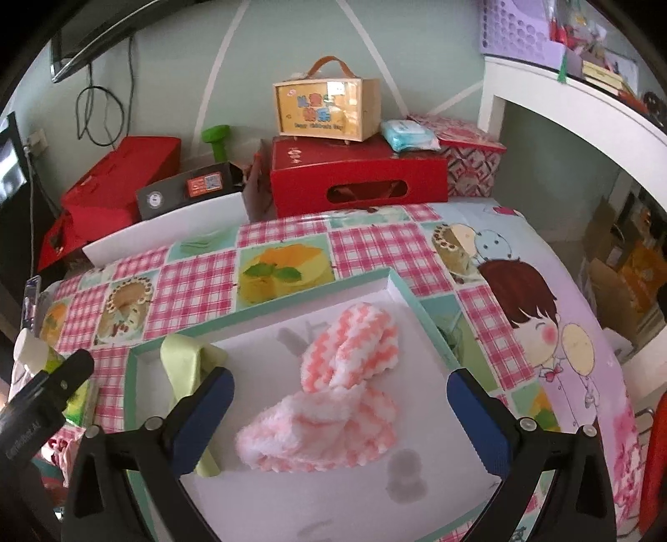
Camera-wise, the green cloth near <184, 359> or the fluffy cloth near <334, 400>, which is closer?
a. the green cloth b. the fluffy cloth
b.
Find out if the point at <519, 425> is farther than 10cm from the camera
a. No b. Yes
a.
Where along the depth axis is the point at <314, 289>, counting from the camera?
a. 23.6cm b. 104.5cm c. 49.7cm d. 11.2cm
a.
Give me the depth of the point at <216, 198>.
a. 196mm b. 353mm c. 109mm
b.
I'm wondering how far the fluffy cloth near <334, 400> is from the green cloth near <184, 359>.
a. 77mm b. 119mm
b.
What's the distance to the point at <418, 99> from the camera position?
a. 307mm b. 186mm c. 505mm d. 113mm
c.
